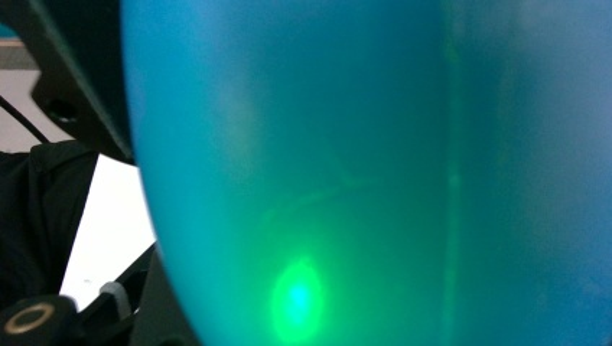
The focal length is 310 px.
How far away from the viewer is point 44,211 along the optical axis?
32.0 centimetres

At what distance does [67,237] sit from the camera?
1.042ft

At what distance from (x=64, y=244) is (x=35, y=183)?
0.238ft

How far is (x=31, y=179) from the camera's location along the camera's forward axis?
0.328 m

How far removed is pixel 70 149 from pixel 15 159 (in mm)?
60

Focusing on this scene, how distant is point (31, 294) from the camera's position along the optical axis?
29.6cm

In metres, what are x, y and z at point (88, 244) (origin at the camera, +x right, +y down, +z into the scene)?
(-0.150, 0.049, 0.215)

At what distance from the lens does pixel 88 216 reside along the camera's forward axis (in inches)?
8.81

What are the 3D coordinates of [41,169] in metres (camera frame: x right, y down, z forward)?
(-0.284, -0.005, 0.335)

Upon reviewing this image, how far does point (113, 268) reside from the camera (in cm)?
20.8

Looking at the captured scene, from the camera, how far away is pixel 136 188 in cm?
23.4

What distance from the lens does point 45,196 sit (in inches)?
12.80

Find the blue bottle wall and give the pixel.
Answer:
[361, 173]

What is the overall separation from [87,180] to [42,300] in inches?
13.02

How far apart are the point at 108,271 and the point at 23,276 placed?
0.548ft
